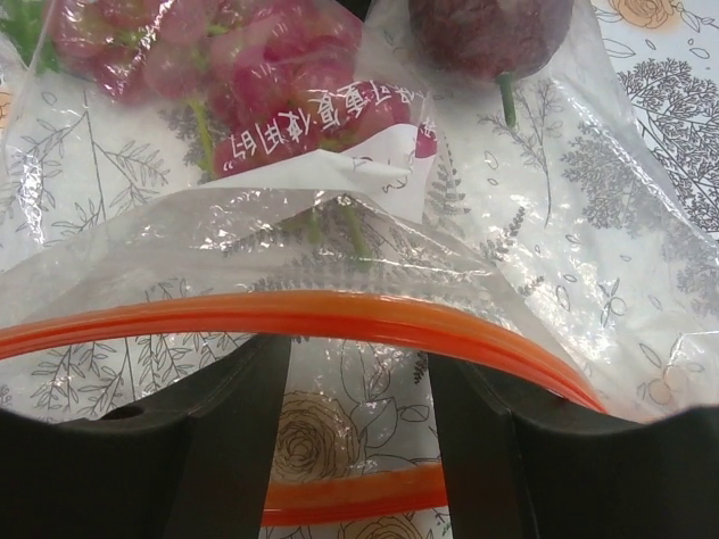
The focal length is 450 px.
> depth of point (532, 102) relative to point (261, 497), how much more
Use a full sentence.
The offset in depth of point (532, 102) relative to point (261, 497) is 0.075 m.
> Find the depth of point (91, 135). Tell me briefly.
Along the camera's viewing axis, point (91, 135) is 0.170 m out.
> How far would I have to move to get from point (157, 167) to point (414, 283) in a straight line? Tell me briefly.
Point (157, 167) and point (414, 283) sit about 0.105 m from each other.
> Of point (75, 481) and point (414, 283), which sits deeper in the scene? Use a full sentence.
Between point (75, 481) and point (414, 283), the object deeper in the scene is point (414, 283).
